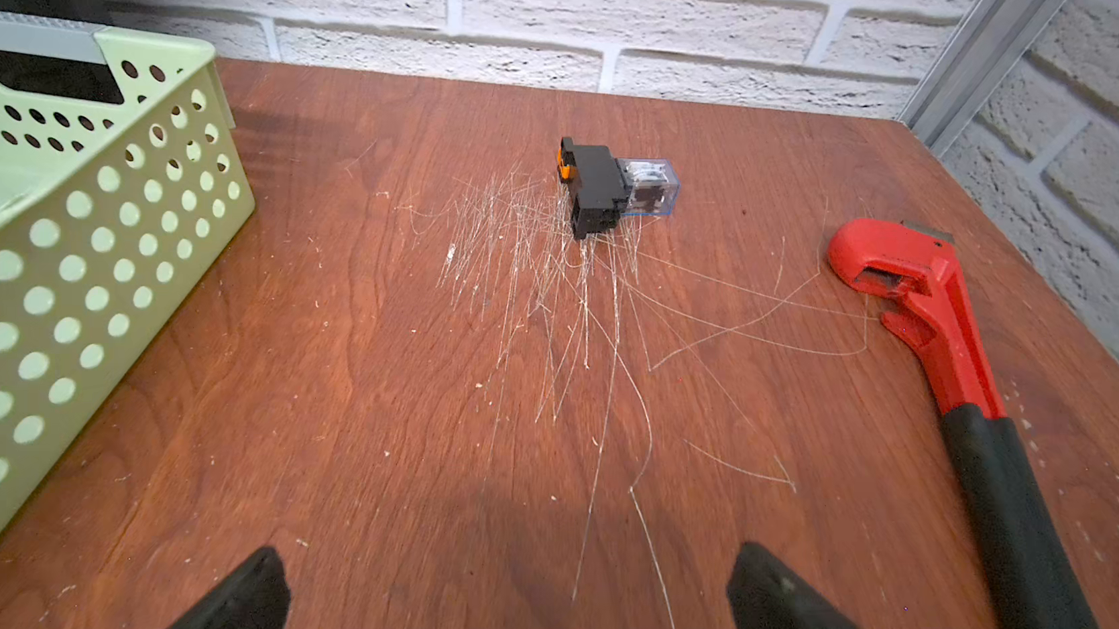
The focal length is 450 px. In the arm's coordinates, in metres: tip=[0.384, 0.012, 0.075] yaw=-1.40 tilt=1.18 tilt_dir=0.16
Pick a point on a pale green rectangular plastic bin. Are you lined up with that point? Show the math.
Pale green rectangular plastic bin: at (65, 208)
Going straight down, the gripper lands at: (511, 628)
Offset right in the picture: about -0.152 m
Offset up in the picture: about 0.099 m
Picture right, in the arm's axes = (cos(yaw), sin(yaw)) = (cos(-1.40), sin(-1.40)) = (0.170, -0.985)
Picture up, in the arm's axes = (-sin(yaw), cos(yaw)) = (0.985, 0.170)
Move = offset right * picture right + offset up * picture up = -0.152 * (0.170, -0.985) + 0.099 * (0.985, 0.170) = (0.072, 0.167) m
Goal = tip + move = (0.384, 0.012) + (0.072, 0.167) = (0.456, 0.179) m
Length of the move = sqrt(0.072^2 + 0.167^2) = 0.182 m
Lined up (within 0.02 m)? 0.182 >= 0.02, so no
